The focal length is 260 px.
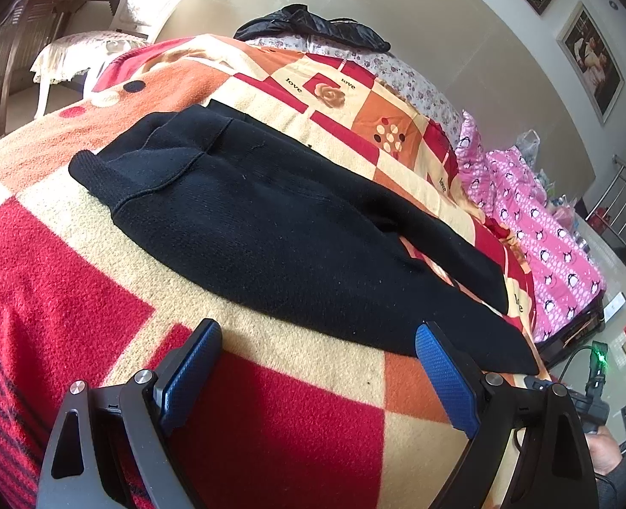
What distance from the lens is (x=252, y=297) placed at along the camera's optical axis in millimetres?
135

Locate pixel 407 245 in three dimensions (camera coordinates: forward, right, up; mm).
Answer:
(314, 119, 12)

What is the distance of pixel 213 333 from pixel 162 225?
0.063m

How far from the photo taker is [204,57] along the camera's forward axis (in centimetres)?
44.0

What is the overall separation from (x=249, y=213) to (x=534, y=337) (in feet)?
3.488

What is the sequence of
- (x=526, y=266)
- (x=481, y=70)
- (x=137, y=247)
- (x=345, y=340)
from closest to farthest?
(x=137, y=247) < (x=345, y=340) < (x=526, y=266) < (x=481, y=70)

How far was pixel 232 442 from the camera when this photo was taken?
3.27 inches

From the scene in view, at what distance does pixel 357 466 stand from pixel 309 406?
0.138 feet

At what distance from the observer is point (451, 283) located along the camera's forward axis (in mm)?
326

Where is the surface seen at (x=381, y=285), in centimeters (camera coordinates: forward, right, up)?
(20.4, 5.5, -2.5)

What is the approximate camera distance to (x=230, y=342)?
0.117 metres

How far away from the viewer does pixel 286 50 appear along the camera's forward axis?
2.322 feet

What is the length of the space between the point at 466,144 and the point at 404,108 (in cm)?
36.5

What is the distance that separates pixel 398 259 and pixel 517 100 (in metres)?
1.714

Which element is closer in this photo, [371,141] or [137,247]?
[137,247]

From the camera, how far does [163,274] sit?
12.0 centimetres

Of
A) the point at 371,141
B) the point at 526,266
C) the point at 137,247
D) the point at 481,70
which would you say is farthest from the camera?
the point at 481,70

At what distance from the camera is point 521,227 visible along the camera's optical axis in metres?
0.958

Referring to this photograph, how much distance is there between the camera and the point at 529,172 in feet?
3.705

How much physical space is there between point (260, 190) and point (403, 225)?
182 mm

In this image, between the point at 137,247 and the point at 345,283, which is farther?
the point at 345,283

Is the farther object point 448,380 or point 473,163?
point 473,163

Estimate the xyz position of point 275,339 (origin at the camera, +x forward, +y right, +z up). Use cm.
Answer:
(13.2, -2.0, -4.5)
